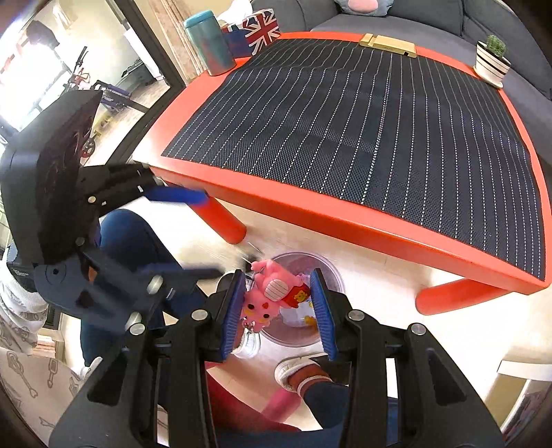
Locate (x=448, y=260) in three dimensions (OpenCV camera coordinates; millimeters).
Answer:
(162, 35, 149)

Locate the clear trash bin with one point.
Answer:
[336, 275]

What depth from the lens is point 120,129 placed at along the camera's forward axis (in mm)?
1472

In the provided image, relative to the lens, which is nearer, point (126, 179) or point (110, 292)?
point (110, 292)

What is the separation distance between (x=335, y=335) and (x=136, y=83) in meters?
3.14

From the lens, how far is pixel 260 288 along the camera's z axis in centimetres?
11.5

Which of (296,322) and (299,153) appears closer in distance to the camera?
(299,153)

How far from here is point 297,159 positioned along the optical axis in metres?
0.22

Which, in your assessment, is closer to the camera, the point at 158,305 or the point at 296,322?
the point at 158,305

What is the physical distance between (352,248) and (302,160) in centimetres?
48.4

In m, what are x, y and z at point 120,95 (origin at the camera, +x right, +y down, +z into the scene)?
(-1.165, -0.954, 1.047)

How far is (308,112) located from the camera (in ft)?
0.82

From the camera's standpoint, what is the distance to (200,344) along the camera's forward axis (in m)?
0.07

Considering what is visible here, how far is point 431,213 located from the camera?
0.16 meters

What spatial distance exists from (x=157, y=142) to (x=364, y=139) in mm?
335

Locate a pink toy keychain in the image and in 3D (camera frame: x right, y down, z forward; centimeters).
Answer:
(272, 293), at (-0.2, 3.8, 11.3)

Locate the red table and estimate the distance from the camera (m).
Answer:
(345, 220), 0.181 m

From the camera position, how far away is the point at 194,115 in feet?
1.04

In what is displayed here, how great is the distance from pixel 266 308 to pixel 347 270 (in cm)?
54.9

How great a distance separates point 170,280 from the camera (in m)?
0.12
